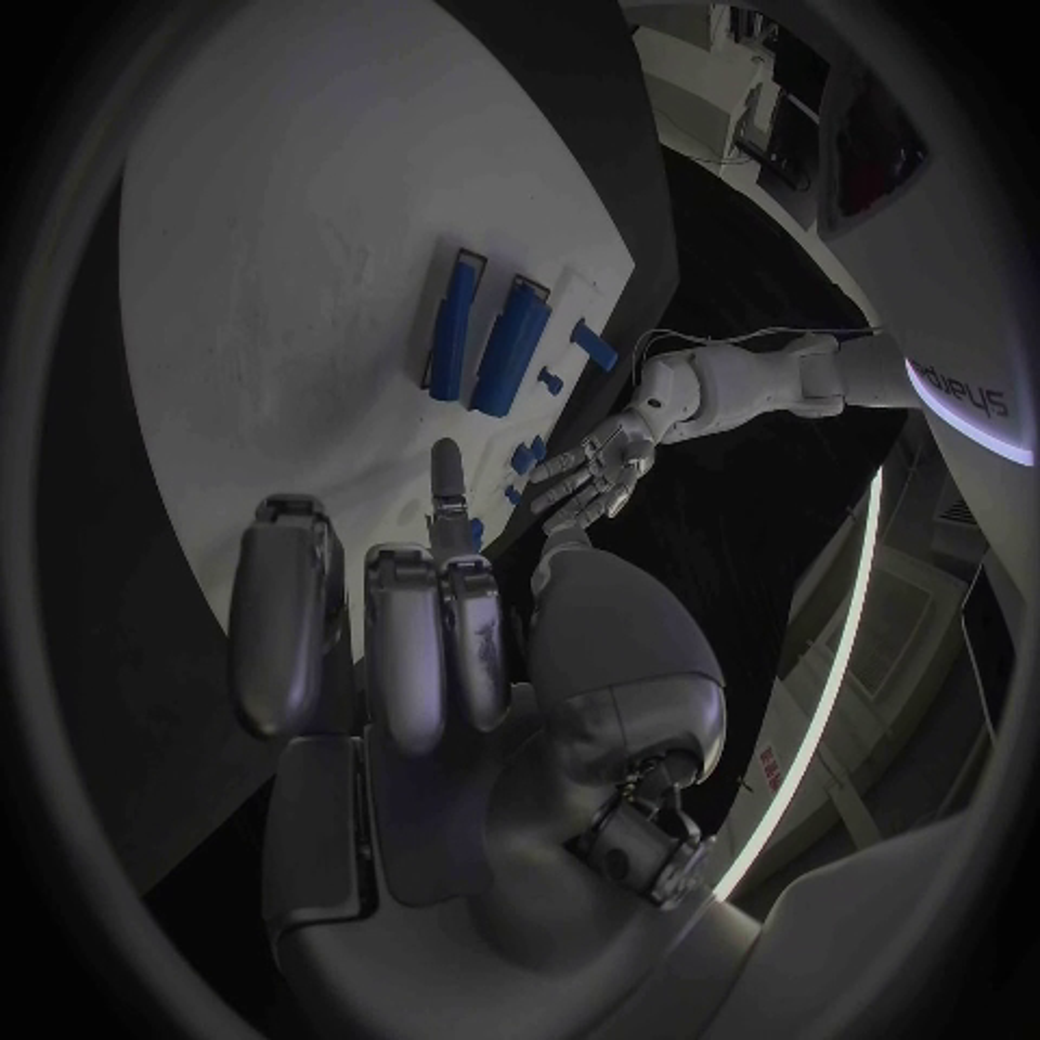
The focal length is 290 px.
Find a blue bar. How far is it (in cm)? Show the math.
Pixel: (514, 336)
Edges: (487, 340), (529, 358)
Span in pixels = √((529 − 487)² + (358 − 340)²) = 46 px
Real span ≈ 2.4 cm
Distance from the camera = focal length × real span / span in pixels = 290 × 2.4 / 46 = 15.1 cm
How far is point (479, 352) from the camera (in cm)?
14.9
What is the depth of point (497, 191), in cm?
10.5
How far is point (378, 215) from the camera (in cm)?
7.6
